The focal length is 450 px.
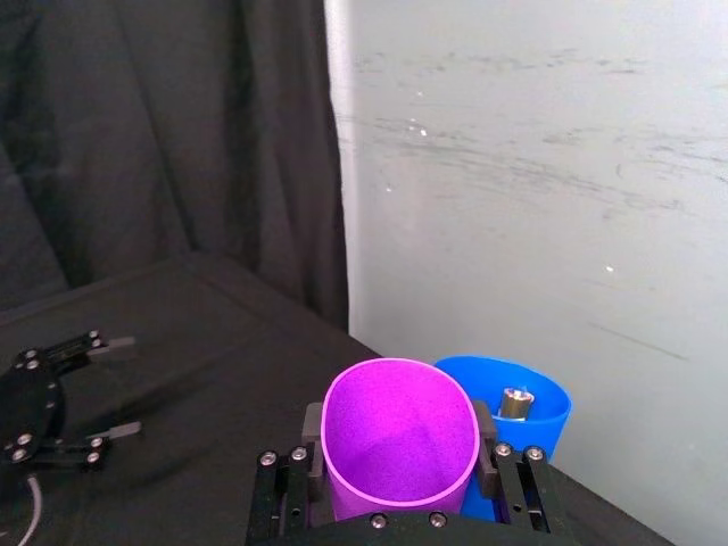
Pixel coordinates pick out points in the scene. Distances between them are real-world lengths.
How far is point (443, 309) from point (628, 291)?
0.34m

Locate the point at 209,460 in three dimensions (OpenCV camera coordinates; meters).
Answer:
(-0.137, 0.167, 0.399)

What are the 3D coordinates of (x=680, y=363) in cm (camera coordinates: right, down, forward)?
(39.3, 11.1, 54.9)

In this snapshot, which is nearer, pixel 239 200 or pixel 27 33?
pixel 27 33

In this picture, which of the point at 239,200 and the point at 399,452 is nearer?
the point at 399,452

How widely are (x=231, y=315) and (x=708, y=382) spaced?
1.985ft

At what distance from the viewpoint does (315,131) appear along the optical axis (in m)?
0.81

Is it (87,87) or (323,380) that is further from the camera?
(87,87)

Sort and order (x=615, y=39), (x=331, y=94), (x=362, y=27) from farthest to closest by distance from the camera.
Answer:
(x=331, y=94)
(x=362, y=27)
(x=615, y=39)

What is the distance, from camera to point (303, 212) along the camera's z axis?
34.43 inches

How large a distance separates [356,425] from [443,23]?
2.058ft

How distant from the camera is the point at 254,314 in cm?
61.0

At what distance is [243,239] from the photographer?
857 mm

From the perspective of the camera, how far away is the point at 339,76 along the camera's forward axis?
803 mm

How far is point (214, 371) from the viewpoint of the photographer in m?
0.51

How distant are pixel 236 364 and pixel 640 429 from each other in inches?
22.01

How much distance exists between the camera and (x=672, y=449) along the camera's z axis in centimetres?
59.8

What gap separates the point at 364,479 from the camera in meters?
0.17

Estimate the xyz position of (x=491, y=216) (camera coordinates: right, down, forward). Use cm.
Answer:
(19.7, -8.7, 68.4)

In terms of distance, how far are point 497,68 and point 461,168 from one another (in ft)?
0.50

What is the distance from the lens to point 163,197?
0.74m

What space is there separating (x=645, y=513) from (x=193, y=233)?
856 millimetres

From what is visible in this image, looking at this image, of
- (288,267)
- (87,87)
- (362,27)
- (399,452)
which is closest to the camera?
(399,452)
